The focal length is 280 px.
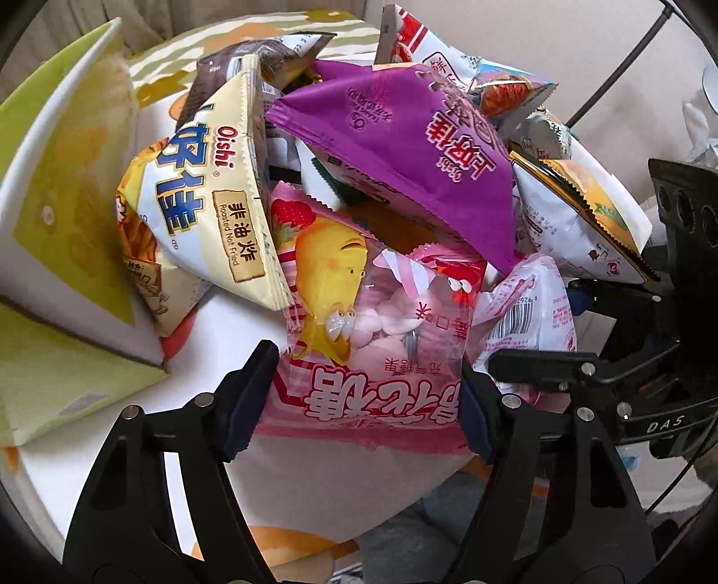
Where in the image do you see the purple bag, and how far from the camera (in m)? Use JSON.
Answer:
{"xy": [404, 148], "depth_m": 0.102}

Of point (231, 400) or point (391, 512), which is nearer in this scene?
point (231, 400)

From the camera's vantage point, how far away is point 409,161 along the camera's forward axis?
10.4 centimetres

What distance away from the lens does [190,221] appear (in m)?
0.088

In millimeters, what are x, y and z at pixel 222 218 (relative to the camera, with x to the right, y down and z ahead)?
(-47, -21, 89)

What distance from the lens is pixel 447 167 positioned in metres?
0.107

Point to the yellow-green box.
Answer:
(67,215)

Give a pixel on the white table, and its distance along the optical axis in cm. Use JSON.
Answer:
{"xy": [314, 494], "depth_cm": 10.2}

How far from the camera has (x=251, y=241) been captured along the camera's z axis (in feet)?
0.294

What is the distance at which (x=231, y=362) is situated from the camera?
0.122 meters

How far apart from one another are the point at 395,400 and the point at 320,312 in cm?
4.3

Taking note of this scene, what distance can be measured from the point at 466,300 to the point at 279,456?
11.1 cm

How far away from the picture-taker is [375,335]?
0.093 meters

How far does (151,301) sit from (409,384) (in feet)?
0.413

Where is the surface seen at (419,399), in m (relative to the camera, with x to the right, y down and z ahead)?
(0.024, 0.046, 0.096)

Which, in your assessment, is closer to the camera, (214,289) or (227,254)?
(227,254)

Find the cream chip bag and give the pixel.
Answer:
[211, 202]

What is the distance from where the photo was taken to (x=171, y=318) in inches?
4.70

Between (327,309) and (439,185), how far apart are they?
0.224 ft

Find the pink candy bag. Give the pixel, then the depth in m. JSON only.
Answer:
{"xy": [377, 355], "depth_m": 0.093}

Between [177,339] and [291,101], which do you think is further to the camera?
[177,339]

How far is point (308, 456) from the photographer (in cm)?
11.1
